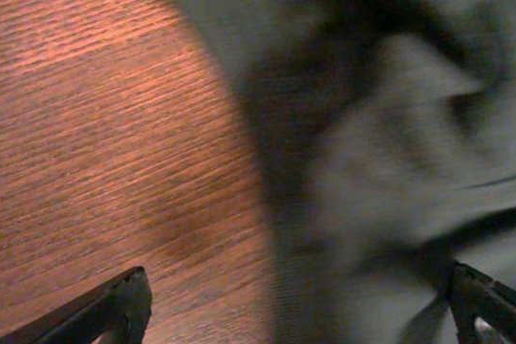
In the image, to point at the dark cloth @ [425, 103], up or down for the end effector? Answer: up
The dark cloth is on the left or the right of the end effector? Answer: right
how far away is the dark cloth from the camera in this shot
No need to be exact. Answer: 12 centimeters
